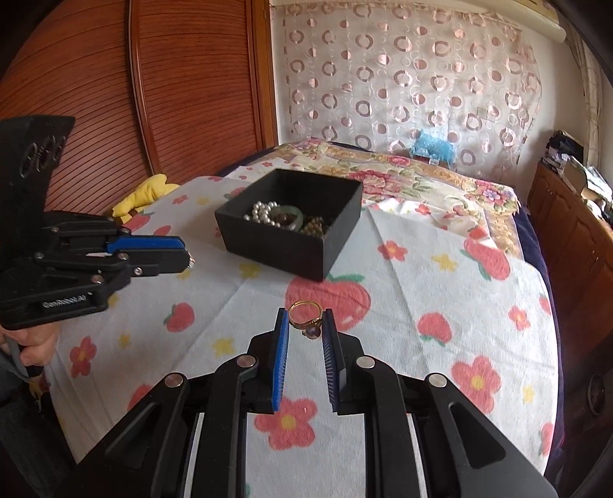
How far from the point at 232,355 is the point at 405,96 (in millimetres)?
2075

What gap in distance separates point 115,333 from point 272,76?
2415 mm

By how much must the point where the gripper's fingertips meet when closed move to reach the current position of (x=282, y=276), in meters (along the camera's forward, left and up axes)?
(0.111, 0.024, 0.018)

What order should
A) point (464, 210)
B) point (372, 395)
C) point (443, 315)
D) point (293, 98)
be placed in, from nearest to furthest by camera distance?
point (372, 395)
point (443, 315)
point (464, 210)
point (293, 98)

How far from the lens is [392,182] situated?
1031 mm

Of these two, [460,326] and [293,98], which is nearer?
[460,326]

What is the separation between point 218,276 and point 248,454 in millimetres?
180

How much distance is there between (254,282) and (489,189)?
4.295 ft

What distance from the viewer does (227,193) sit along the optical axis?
395 mm

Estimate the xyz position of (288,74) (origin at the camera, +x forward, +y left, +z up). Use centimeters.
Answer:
(172.9, 16.2, 173.1)

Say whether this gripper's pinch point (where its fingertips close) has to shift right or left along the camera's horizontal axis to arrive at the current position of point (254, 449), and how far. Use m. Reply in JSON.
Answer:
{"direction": "left", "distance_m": 0.036}

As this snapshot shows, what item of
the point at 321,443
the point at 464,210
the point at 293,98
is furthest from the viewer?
the point at 293,98

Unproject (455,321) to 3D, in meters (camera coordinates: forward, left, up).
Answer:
(0.185, -0.142, -0.060)

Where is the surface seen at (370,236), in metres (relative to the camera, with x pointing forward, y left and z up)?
(0.283, -0.080, 0.027)

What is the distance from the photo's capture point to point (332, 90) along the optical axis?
5.522 ft

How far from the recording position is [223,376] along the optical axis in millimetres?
68

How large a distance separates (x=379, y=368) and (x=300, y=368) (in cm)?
10.9

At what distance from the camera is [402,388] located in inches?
2.70

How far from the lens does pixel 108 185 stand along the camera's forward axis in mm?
636

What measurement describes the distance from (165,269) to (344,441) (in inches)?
6.59

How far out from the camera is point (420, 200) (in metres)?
0.903

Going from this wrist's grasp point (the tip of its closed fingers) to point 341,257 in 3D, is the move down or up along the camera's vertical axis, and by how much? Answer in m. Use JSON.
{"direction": "up", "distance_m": 0.038}

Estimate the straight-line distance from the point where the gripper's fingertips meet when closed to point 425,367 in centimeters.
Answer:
11.2

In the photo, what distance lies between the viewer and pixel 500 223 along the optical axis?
0.768 metres

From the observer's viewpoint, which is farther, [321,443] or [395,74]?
[395,74]

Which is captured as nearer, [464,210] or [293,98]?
[464,210]

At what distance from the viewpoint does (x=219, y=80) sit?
856 mm
